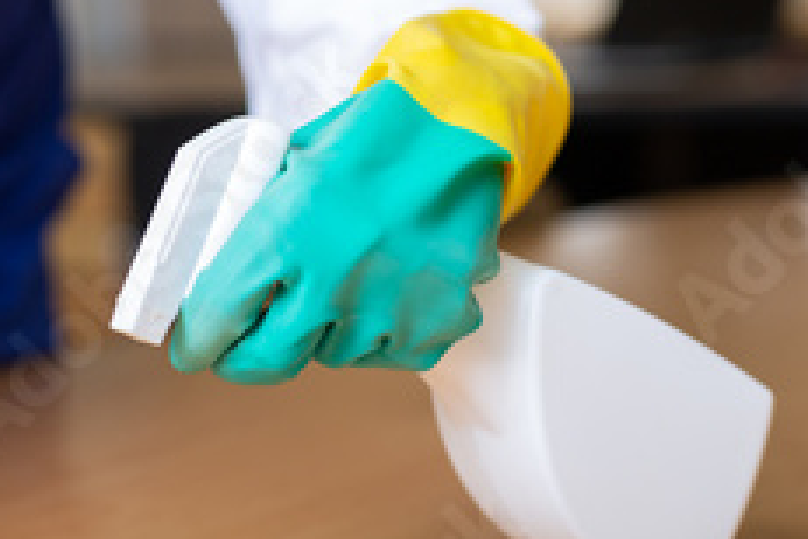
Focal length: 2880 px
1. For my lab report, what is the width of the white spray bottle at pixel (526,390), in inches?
About 4 inches.
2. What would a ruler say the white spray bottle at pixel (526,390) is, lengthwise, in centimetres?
Estimated 28 centimetres.
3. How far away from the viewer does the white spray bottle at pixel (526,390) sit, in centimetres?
That's 118 centimetres.
